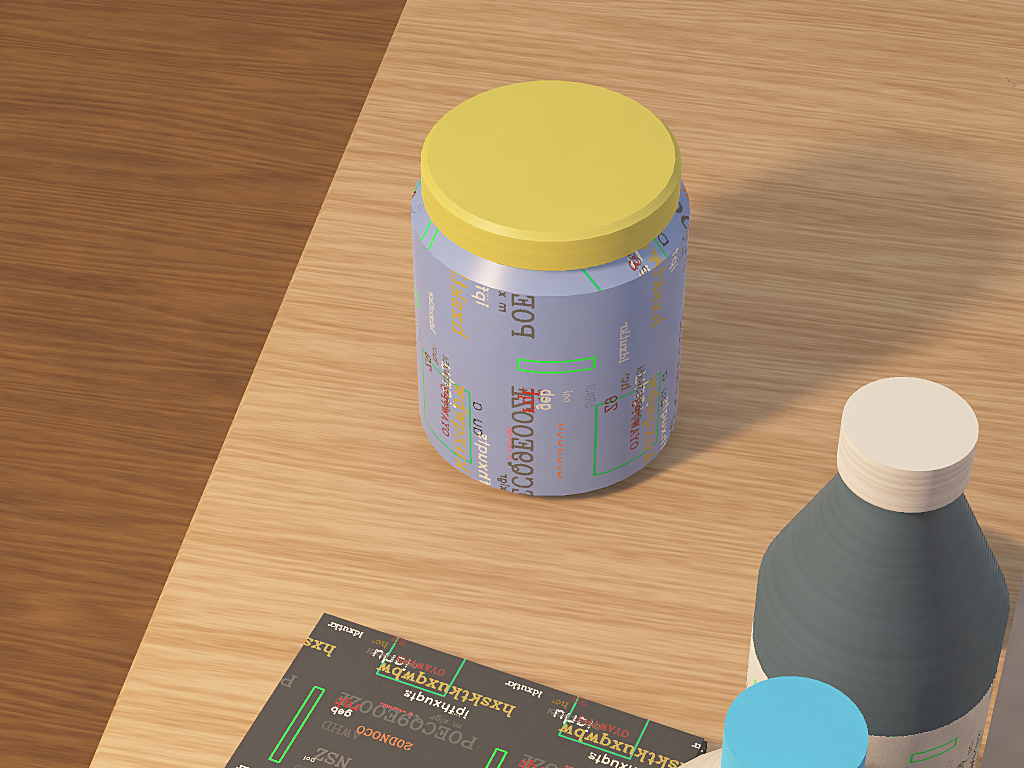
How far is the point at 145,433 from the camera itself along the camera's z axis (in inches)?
73.67

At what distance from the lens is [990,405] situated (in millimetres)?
777

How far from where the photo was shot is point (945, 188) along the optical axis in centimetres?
86.3

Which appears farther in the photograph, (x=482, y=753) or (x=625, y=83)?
(x=625, y=83)

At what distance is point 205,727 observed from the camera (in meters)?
0.677

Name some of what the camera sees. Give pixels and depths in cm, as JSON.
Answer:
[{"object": "jar", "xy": [549, 286], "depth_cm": 68.0}]

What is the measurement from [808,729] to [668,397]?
0.881 feet

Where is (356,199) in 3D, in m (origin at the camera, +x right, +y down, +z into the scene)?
(-0.058, -0.069, 0.858)

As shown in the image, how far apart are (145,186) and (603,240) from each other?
148.5 centimetres

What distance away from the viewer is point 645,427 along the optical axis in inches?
28.91

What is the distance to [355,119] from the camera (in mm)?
2181

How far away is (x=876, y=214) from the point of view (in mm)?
851

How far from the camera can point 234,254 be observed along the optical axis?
2036 mm

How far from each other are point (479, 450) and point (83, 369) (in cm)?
124.5

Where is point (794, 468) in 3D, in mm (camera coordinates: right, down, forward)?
(93, 28, 755)

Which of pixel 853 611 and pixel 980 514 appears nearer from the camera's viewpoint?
pixel 853 611

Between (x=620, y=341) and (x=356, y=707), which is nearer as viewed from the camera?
(x=356, y=707)

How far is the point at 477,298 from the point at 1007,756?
20.3cm
